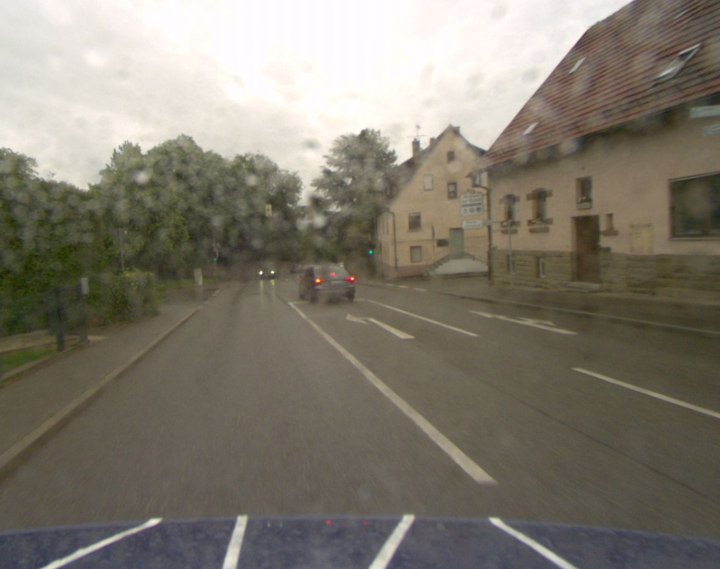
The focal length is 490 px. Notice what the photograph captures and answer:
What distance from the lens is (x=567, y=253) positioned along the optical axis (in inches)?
752

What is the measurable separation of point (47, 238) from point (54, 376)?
4342 millimetres

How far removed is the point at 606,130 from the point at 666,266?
4090mm

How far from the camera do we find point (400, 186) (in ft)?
129

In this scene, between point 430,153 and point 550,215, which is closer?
point 550,215

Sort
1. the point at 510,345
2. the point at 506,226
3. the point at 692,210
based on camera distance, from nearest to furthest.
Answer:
the point at 510,345, the point at 692,210, the point at 506,226

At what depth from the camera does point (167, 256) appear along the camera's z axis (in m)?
36.0

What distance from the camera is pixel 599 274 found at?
1800 centimetres

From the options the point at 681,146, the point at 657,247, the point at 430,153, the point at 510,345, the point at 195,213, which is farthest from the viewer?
the point at 195,213

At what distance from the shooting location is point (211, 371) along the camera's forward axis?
7.44m

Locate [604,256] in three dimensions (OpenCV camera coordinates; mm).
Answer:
(7083, -900, 17358)

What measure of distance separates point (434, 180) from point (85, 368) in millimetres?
33986

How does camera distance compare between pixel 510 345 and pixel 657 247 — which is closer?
pixel 510 345

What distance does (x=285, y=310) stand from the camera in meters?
17.2

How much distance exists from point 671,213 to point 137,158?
106 ft

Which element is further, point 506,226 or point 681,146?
point 506,226

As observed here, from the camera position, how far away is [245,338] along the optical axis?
10.7m

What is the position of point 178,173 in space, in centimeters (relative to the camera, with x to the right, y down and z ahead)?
(-2034, -1230, 5121)

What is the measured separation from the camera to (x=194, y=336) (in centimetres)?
1117

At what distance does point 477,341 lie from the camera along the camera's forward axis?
35.1 ft

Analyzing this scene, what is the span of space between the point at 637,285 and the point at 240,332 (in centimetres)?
1136

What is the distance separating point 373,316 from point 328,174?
5408 centimetres

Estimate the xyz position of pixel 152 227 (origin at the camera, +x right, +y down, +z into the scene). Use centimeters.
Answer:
(-1537, -420, 3362)
